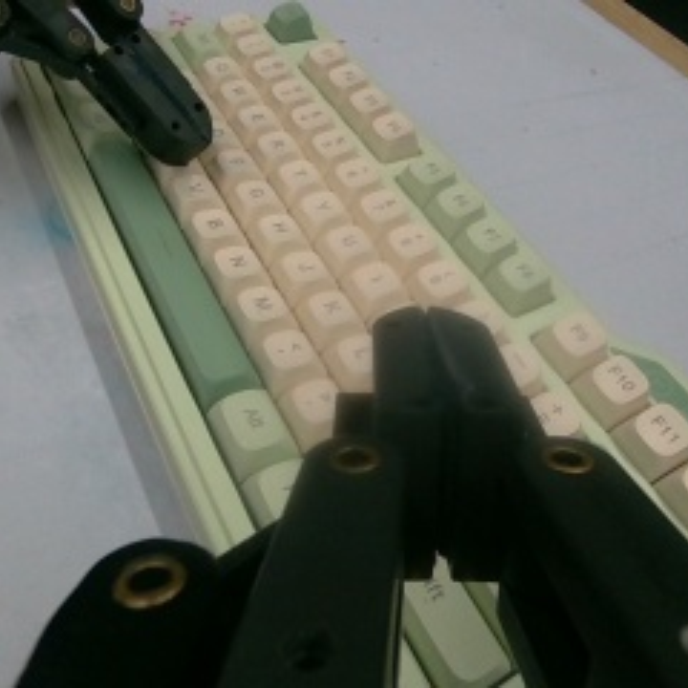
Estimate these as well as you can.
Could you work out the distance between the keyboard at (322, 225) and the green spacebar at (216, 368) (inches)? A rough figure will do.
=> 3 inches
what depth is the keyboard at
Report lengths in inches. A rough figure will do.
=> 8 inches
What depth would a depth sensor at the camera report for the green spacebar (inches)? A rough figure will do.
=> 7 inches
